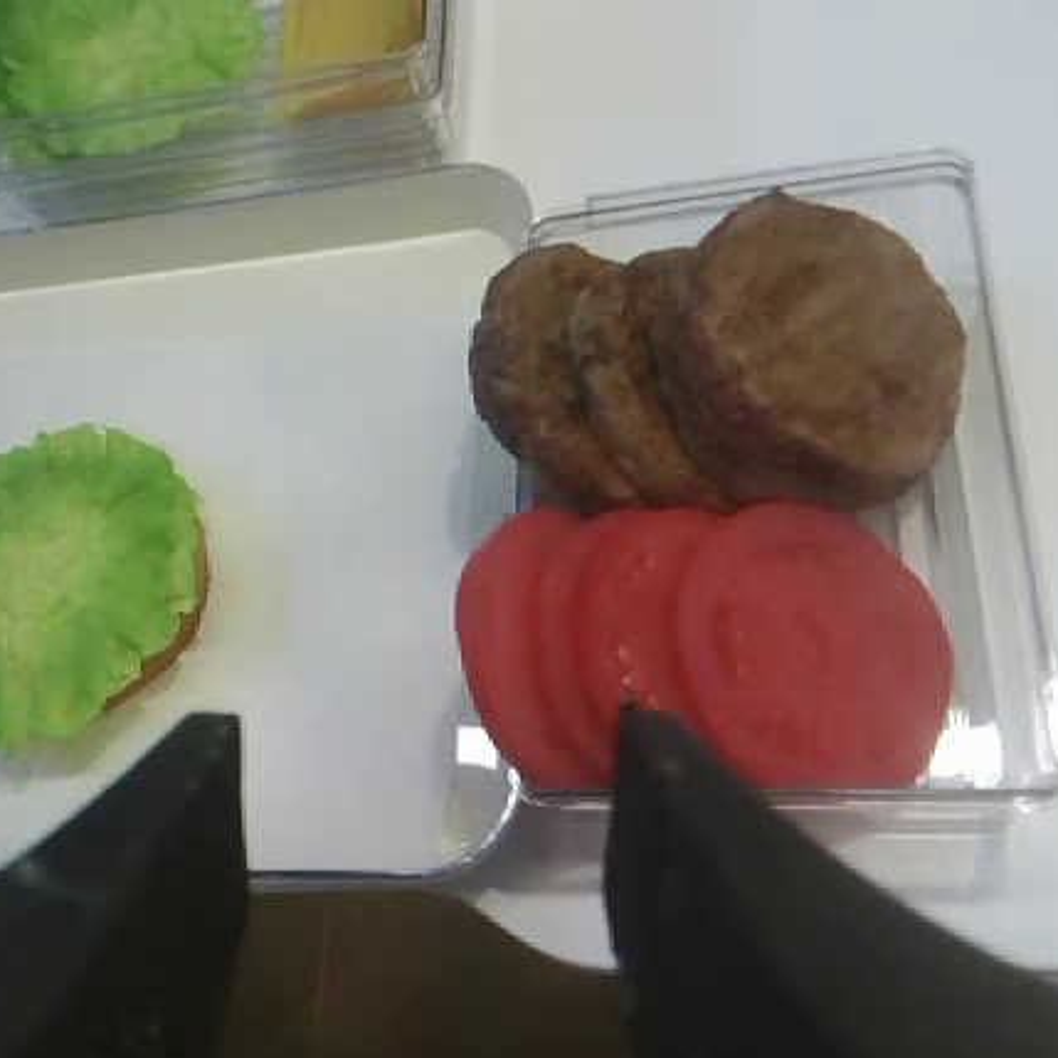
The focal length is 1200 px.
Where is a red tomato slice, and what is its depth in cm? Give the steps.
Position in the image: (812, 639)
Opposite edges: (813, 509), (813, 787)
Span in pixels = 787 - 509 = 278 px
Actual span ≈ 7.8 cm
Depth = focal length · actual span / span in pixels = 1200 · 7.8 / 278 = 33.7 cm
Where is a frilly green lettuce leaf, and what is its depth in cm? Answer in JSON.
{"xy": [53, 573], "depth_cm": 41.1}
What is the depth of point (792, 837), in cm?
9.2
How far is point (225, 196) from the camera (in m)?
0.465
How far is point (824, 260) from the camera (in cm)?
34.9
